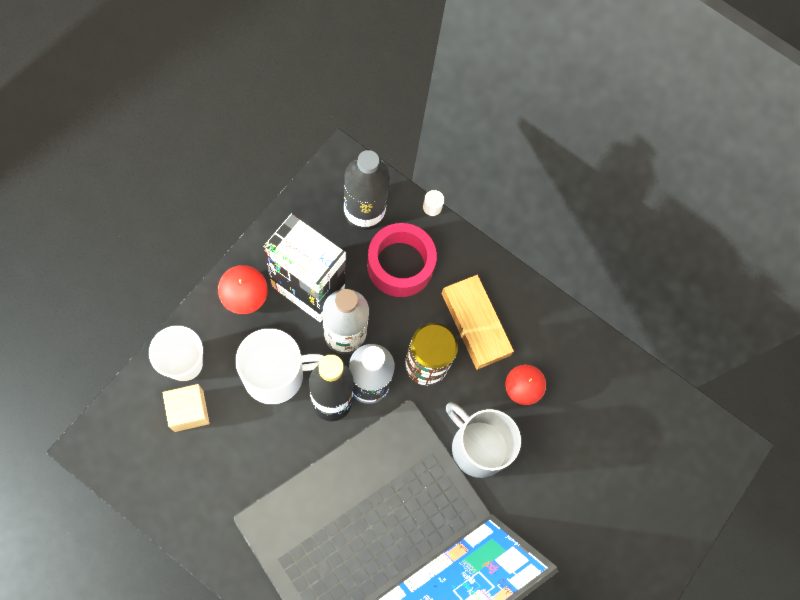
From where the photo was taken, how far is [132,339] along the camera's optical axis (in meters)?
2.12

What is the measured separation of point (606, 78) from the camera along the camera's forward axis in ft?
4.68

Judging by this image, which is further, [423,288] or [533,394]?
[423,288]

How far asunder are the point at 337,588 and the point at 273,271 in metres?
0.46

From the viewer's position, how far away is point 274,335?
1.26 m

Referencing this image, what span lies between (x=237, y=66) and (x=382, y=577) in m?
1.57

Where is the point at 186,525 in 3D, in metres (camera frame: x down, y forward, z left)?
(0.319, 1.248, 0.302)

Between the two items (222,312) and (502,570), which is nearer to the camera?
(502,570)

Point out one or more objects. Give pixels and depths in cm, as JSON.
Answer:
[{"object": "laptop", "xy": [388, 525], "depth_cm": 125.4}, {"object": "cup", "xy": [177, 353], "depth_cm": 131.6}]

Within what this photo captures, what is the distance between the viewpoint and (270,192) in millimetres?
2261

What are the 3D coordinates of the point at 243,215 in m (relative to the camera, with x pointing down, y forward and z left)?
(-0.214, 2.237, 0.397)

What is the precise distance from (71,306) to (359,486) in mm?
1168

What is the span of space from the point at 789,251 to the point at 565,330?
0.43 metres

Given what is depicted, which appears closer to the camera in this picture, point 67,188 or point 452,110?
point 452,110

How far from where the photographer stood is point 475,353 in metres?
1.32

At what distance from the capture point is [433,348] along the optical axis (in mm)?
1223

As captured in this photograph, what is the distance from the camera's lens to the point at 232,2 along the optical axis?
242.0cm

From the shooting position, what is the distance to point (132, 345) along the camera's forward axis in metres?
2.12
